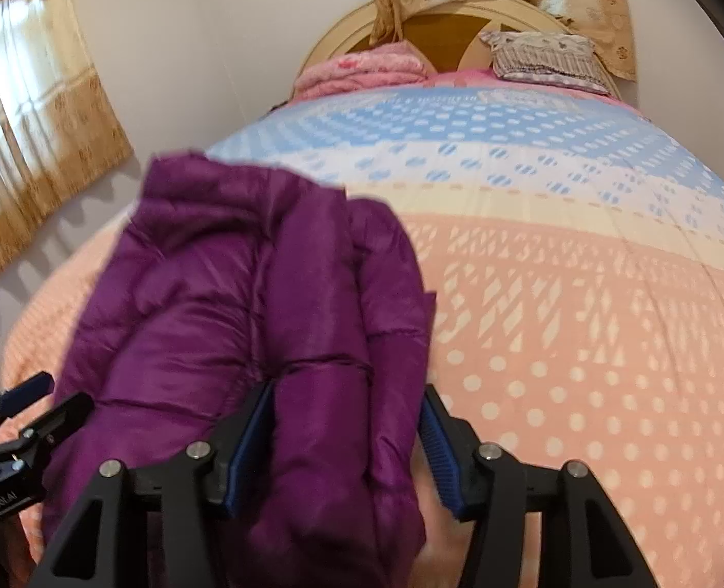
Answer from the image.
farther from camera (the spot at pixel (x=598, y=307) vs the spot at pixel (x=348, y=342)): the spot at pixel (x=598, y=307)
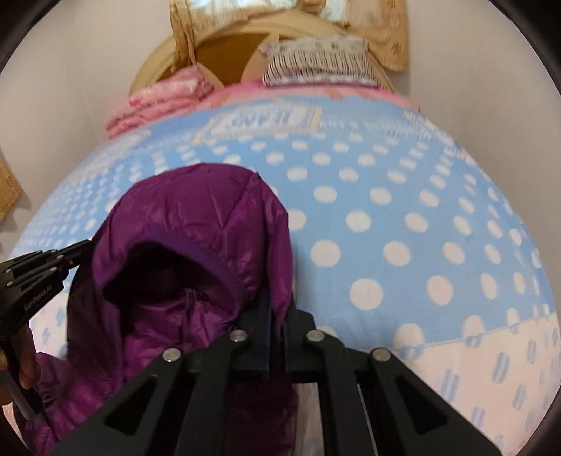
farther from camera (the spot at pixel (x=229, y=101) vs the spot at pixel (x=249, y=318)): the spot at pixel (x=229, y=101)
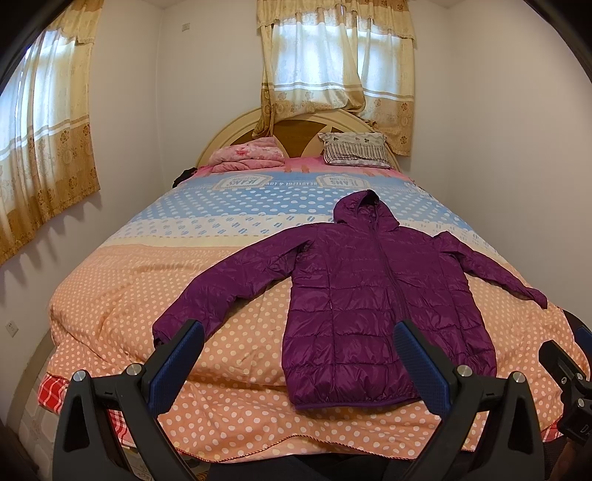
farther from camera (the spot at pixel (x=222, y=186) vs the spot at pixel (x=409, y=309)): the spot at pixel (x=222, y=186)
